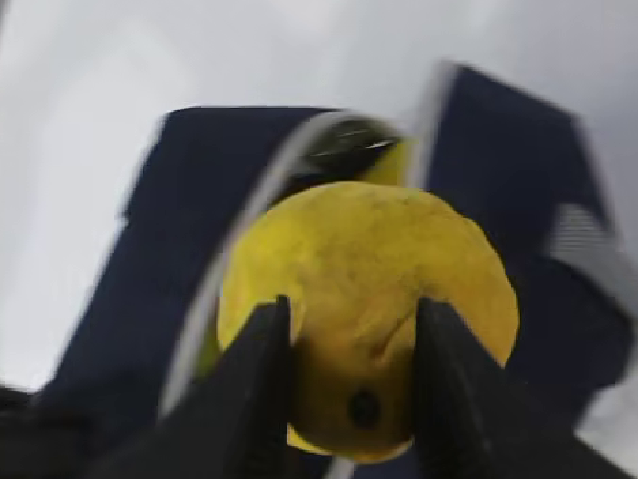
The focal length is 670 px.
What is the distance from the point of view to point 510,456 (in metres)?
0.073

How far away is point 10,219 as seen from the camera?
0.661 m

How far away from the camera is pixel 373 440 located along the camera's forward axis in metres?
0.118

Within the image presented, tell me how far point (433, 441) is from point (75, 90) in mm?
599

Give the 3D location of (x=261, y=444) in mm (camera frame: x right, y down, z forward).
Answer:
(-7, 27, 90)

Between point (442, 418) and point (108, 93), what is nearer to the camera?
point (442, 418)

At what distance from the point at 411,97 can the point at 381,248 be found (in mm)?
328

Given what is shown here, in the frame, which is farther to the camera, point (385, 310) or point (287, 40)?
point (287, 40)

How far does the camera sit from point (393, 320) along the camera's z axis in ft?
0.381

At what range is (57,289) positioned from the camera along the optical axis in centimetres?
61.3

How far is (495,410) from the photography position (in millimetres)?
83

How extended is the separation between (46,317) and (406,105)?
1.265ft

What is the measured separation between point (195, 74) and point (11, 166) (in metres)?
0.242

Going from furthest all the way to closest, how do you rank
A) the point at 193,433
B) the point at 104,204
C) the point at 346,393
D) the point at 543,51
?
the point at 104,204, the point at 543,51, the point at 346,393, the point at 193,433

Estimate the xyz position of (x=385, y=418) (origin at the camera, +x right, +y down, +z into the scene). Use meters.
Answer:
(0.012, 0.031, 0.116)

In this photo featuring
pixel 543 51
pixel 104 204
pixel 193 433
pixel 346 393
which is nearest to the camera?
pixel 193 433

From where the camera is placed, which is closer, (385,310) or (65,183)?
(385,310)

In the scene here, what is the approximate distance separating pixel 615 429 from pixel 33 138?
55.9cm

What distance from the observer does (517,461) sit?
7.2 cm

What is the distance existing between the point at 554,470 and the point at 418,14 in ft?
1.321

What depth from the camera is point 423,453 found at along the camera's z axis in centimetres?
10.9

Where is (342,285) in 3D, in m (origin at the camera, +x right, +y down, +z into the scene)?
(0.004, 0.008, 0.118)

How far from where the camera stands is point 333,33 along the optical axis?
1.537ft
